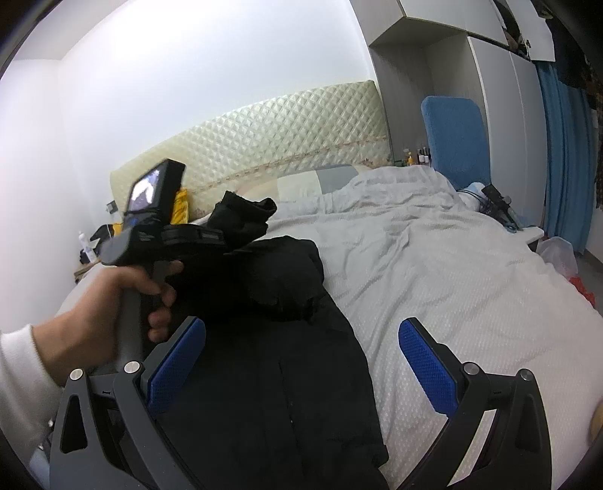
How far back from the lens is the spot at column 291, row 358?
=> Depth: 26.2 cm.
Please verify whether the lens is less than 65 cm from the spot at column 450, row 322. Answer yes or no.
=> yes
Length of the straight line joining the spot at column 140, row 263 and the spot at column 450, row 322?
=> I'd say 37.7 cm.
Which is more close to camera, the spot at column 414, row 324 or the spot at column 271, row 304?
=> Closer: the spot at column 414, row 324
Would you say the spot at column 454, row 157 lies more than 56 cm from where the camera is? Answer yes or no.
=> yes
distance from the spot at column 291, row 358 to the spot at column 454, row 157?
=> Somewhere around 98.9 cm.
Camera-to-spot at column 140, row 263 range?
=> Estimated at 17.4 cm.
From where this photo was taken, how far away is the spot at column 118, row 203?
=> I'd estimate 119.9 cm.
